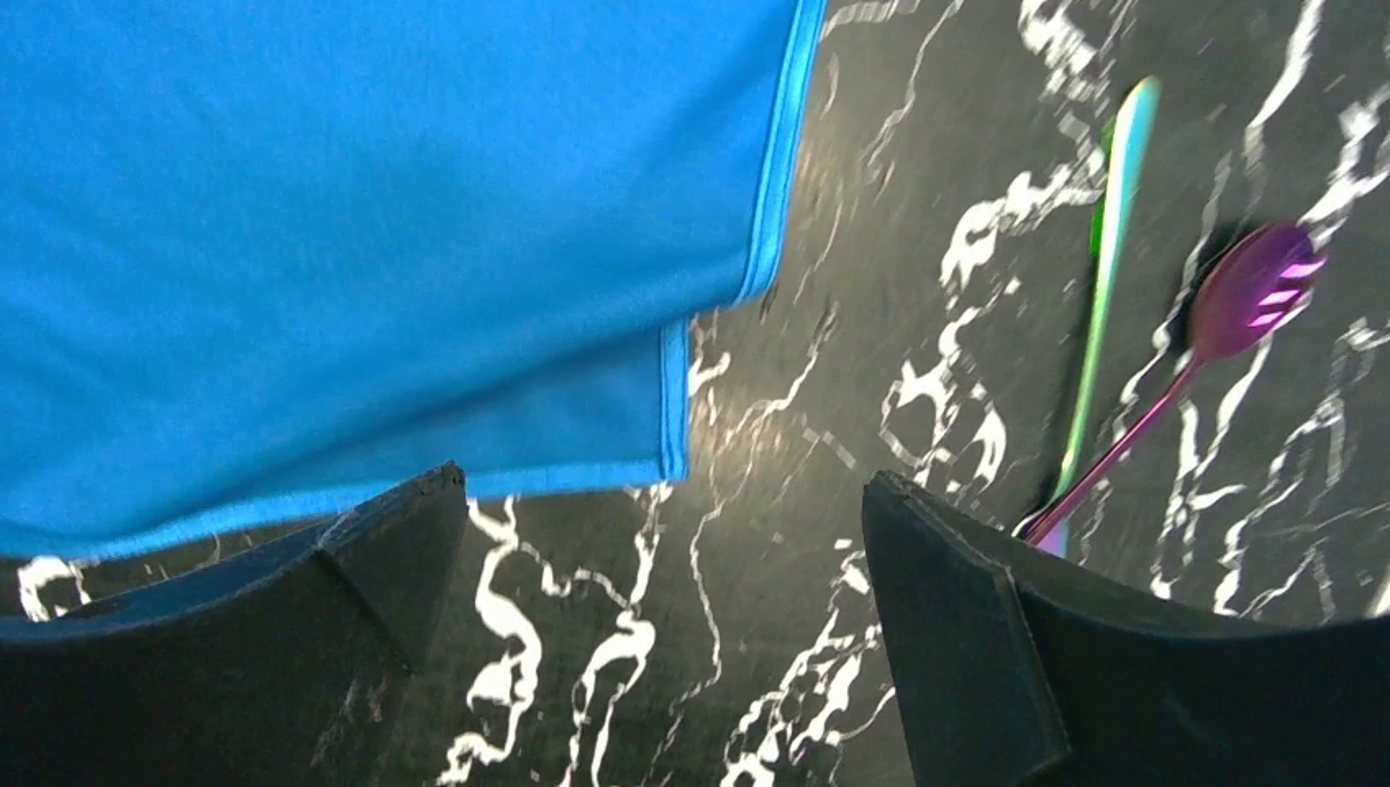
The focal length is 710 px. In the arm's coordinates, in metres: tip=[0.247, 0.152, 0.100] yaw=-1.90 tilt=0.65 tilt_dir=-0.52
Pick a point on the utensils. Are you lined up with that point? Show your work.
Utensils: at (1103, 295)
Spot straight below the gripper: (631, 395)
Gap right in the picture ~ 0.168 m
Gap up in the picture ~ 0.029 m
Picture right, in the arm's axes = (cos(yaw), sin(yaw)) = (cos(-1.90), sin(-1.90)) = (-0.323, -0.946)
Picture up, in the arm's axes = (-sin(yaw), cos(yaw)) = (0.946, -0.323)
Move = gap right * picture right + gap up * picture up = 0.168 * (-0.323, -0.946) + 0.029 * (0.946, -0.323) = (-0.027, -0.168) m
Target = tip + move = (0.247, 0.152) + (-0.027, -0.168) = (0.220, -0.016) m
Length of the move = sqrt((-0.027)**2 + (-0.168)**2) = 0.170 m
Lined up (within 0.02 m)? 0.170 >= 0.02, so no
